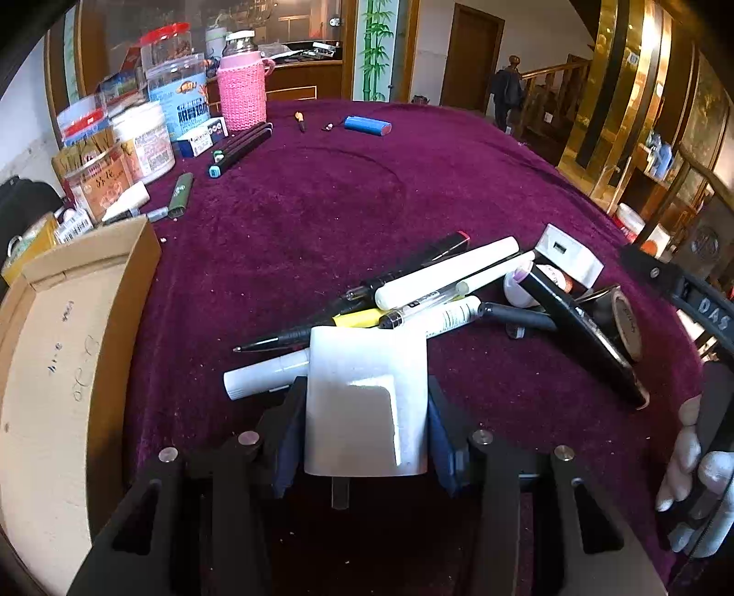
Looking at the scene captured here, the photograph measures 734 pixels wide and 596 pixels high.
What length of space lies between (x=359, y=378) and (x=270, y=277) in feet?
0.353

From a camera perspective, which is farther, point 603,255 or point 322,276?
point 603,255

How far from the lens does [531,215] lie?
256 mm

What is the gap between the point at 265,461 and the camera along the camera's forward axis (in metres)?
0.066

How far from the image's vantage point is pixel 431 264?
0.161 meters

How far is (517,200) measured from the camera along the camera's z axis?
274 mm

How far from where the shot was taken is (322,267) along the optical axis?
0.183m

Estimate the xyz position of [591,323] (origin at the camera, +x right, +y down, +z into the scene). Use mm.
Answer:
(134, 9, 128)

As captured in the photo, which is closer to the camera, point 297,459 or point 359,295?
point 297,459

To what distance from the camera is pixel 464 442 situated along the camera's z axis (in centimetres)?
7.4

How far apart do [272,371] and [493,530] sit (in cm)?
10.8

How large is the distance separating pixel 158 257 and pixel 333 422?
0.191 metres

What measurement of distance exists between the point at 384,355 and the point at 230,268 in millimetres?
134

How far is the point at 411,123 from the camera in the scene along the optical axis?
1.392 ft

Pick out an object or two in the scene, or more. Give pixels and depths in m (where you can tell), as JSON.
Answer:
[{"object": "white tube marker", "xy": [266, 376], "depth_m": 0.121}, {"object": "desk", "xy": [298, 220], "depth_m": 0.214}, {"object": "cardboard tray", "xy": [51, 349]}, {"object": "pink knitted sleeve", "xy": [242, 92], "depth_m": 0.316}, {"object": "thin black pen", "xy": [285, 338], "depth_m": 0.127}, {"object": "fat white marker", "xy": [447, 273], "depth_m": 0.148}]

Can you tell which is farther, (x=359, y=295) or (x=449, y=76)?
(x=449, y=76)

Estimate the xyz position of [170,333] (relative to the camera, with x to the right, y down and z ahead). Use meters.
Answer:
(-0.119, 0.015, 0.143)

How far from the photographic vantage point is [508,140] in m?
0.435
